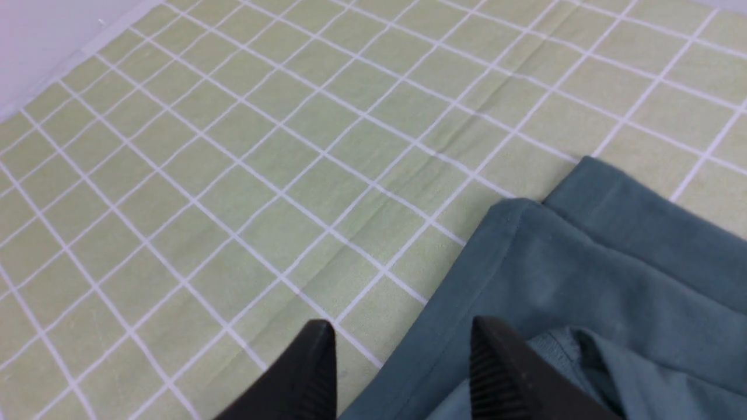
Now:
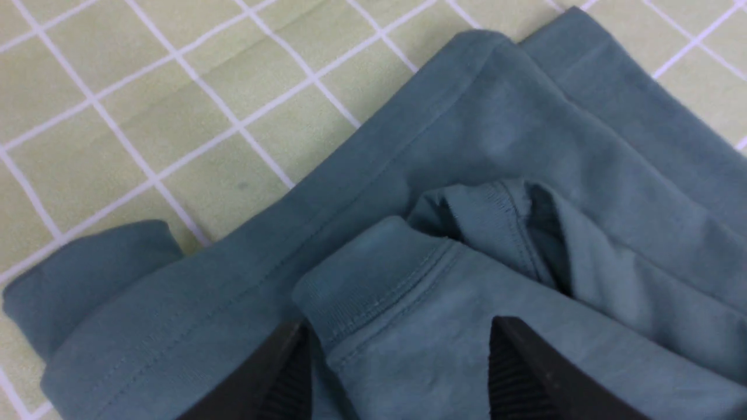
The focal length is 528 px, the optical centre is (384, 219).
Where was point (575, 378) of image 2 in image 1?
on the gripper
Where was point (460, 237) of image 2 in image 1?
hidden
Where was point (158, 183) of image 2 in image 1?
hidden
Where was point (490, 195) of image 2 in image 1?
[542, 344]
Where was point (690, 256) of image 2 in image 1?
[742, 366]
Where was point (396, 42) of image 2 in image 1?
[444, 225]
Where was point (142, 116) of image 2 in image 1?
[264, 332]
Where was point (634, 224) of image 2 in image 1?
[682, 344]
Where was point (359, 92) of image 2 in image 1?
[420, 274]
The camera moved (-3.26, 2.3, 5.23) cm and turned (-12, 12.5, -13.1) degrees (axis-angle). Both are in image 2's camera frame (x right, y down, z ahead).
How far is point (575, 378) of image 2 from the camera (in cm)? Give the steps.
In image 1: it moves with the camera, so can't triangulate
Estimated depth ~ 8.7 cm
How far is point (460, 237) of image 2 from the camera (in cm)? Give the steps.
In image 1: hidden, so can't triangulate
Estimated depth ~ 20.5 cm
